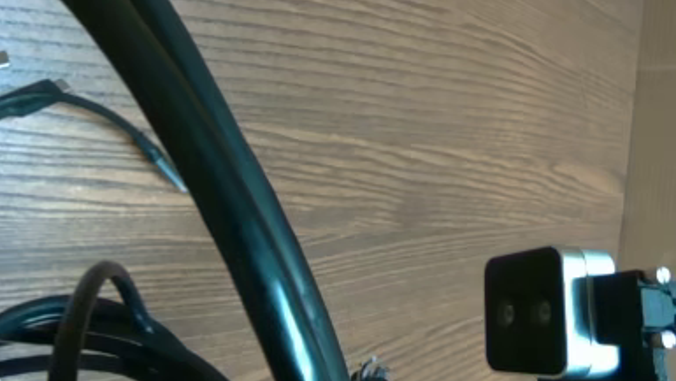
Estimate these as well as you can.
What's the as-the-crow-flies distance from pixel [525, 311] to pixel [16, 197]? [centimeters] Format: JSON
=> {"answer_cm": 23.4}
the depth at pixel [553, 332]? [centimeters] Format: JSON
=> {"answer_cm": 17.5}
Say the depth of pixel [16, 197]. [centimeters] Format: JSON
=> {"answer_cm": 27.4}
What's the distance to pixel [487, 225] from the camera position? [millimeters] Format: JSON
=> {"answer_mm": 575}
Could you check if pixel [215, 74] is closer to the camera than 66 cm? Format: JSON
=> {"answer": true}
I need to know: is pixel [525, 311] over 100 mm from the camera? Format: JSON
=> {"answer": true}
